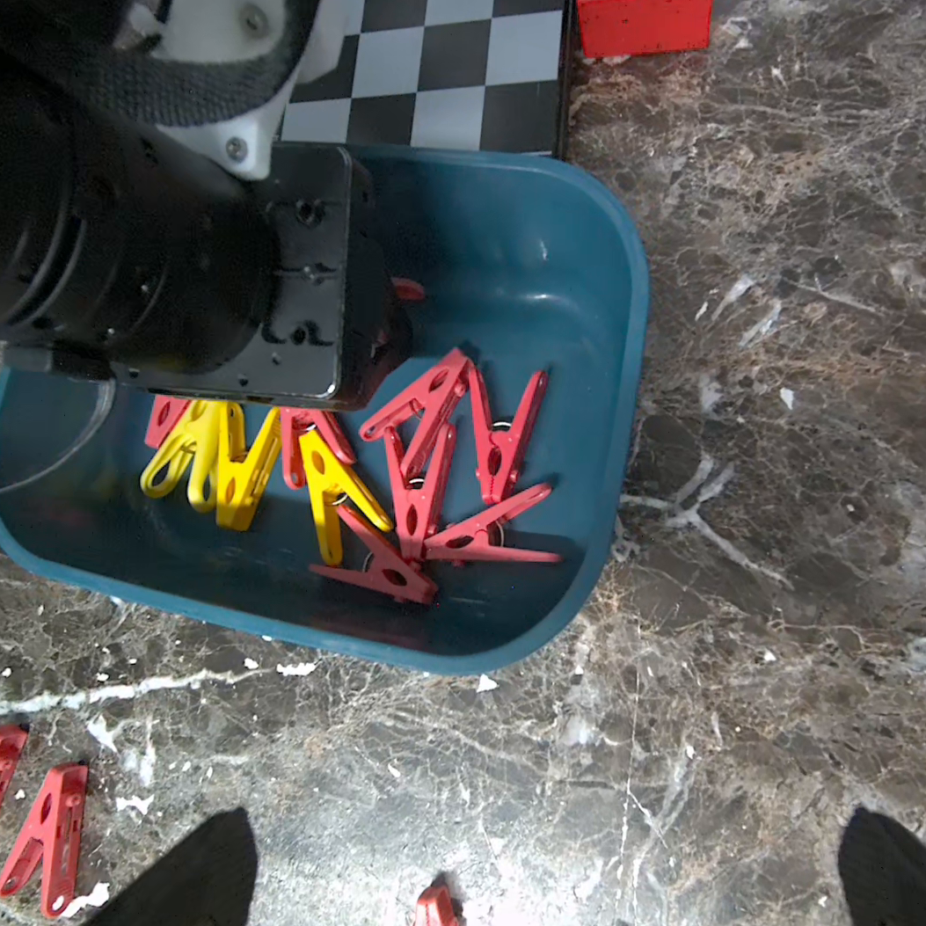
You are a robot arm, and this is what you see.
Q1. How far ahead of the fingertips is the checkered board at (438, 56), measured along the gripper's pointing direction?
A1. roughly 10 in

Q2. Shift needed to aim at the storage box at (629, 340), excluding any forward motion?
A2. 1 in right, then 2 in up

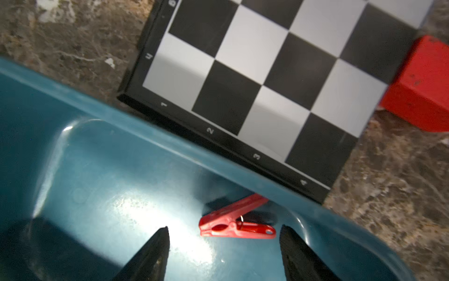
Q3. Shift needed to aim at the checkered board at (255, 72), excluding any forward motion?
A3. 1 in right, then 3 in up

